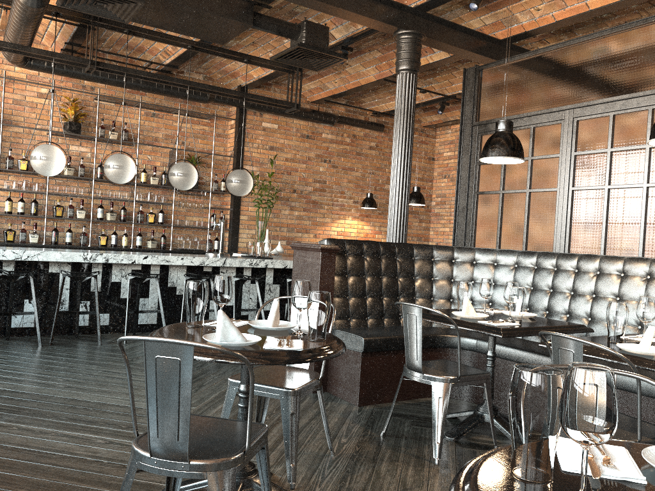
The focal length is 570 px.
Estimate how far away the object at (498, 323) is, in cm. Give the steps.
Opposite edges: (478, 322), (519, 322)
Actual size ≈ 24.8 cm
Apparent size = 519 − 478 = 41 px
Distance = focal length × actual size ÷ apparent size = 570 × 24.8 ÷ 41 = 344.8 cm
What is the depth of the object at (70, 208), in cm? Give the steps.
Opposite edges: (71, 198), (70, 218)
Actual size ≈ 28.1 cm
Apparent size = √((71 − 70)² + (218 − 198)²) = 20 px
Distance = focal length × actual size ÷ apparent size = 570 × 28.1 ÷ 20 = 800.9 cm
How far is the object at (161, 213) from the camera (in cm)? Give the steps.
Opposite edges: (162, 205), (161, 224)
Actual size ≈ 28.9 cm
Apparent size = √((162 − 161)² + (224 − 205)²) = 19 px
Distance = focal length × actual size ÷ apparent size = 570 × 28.9 ÷ 19 = 867.0 cm
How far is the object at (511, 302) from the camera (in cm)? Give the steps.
Opposite edges: (515, 283), (509, 318)
Actual size ≈ 21.9 cm
Apparent size = √((515 − 509)² + (318 − 283)²) = 36 px
Distance = focal length × actual size ÷ apparent size = 570 × 21.9 ÷ 36 = 346.8 cm
